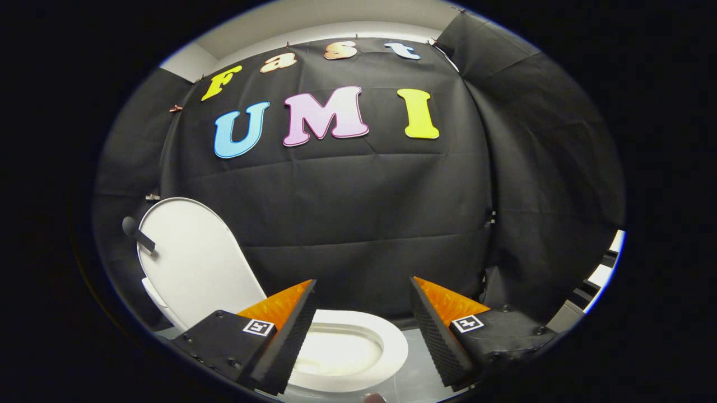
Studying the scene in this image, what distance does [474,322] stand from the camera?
6.3 cm

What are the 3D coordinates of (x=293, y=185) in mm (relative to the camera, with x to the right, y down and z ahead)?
(-272, -105, 679)

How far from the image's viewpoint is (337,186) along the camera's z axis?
27.15 inches

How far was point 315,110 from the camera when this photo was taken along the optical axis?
66.4 cm

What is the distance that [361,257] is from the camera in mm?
709

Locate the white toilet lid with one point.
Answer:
(193, 263)

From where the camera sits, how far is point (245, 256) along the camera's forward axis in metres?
0.673

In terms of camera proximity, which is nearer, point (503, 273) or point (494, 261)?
point (503, 273)

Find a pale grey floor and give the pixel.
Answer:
[417,372]

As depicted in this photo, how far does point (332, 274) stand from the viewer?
70.5 cm

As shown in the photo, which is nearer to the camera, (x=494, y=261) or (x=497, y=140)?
(x=497, y=140)

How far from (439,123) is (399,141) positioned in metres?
0.232

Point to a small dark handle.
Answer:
(140, 236)

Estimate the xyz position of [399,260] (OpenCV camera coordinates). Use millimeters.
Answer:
(149, 244, 718)

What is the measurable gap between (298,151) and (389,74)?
628 mm

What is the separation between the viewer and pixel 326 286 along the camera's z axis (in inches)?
27.81

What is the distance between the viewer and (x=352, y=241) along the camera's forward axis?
703 mm

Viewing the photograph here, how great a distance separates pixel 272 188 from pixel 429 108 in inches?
31.34

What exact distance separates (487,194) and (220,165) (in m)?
1.264
